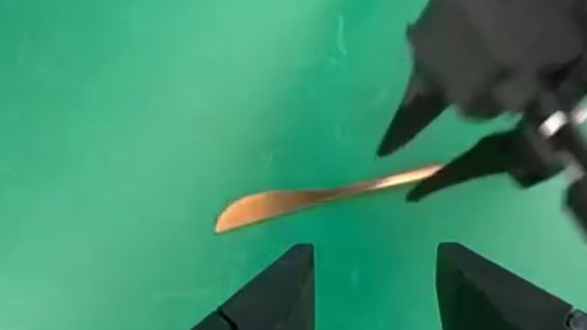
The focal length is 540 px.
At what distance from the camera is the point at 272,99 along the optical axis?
1.105 ft

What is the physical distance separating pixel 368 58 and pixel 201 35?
12.0 cm

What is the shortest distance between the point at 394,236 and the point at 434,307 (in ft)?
0.154

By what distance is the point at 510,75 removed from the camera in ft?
0.603

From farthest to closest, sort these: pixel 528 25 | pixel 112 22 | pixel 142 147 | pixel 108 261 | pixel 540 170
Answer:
1. pixel 112 22
2. pixel 142 147
3. pixel 108 261
4. pixel 540 170
5. pixel 528 25

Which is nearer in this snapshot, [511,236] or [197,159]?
[197,159]

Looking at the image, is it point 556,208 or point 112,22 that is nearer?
point 112,22

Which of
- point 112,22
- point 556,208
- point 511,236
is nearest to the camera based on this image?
point 112,22

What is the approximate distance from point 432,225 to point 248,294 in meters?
0.270

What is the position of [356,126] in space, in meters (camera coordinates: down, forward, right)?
(-0.025, 0.350, 0.042)

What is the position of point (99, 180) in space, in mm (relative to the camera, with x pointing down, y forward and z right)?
(8, 273, -96)

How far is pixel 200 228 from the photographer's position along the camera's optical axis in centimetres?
27.9

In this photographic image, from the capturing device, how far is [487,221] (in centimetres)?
35.1

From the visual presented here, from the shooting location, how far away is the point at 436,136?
37.2cm

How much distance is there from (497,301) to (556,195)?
355 millimetres

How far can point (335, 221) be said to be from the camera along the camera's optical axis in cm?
30.9

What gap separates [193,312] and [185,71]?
14.3cm

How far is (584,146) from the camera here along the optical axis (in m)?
0.231

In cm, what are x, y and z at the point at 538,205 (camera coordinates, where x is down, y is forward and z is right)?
(2.9, 37.7, 17.8)

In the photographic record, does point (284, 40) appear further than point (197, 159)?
Yes

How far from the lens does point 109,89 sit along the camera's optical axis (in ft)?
0.983

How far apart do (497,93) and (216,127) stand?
16.9 centimetres

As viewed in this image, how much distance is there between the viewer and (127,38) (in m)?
0.320
